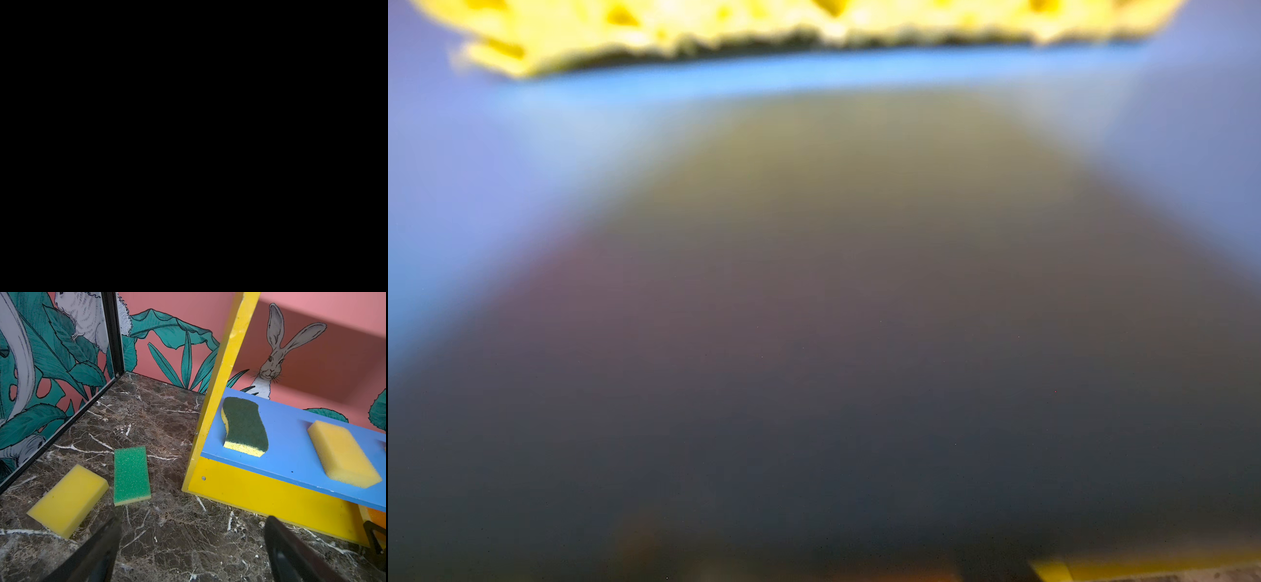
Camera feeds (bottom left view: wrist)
Operator: Which way, and how far, should the hand shift sideways to be centered on the bright green sponge at [131, 475], in centimeters? No need to be exact.
Robot: The lateral offset of the bright green sponge at [131, 475] from the gripper fingertips is 12 cm left.
Operator: The yellow sponge at [70, 500] — how far ahead of the fingertips along the approach axis, in centimeters? No need to be exact.
Robot: Counting only the direction the gripper points, the yellow sponge at [70, 500] is ahead of the jaw tips by 14 cm.
Operator: how far till the fingertips are even with the bright green sponge at [131, 475]
Answer in centimeters. No need to be exact.
Robot: For the fingertips to be even with the bright green sponge at [131, 475], the arm must advance 21 cm.
Operator: If you want to line up with the yellow sponge at [70, 500], is it a left or a right move?
Robot: To reach the yellow sponge at [70, 500], the hand has to go left.
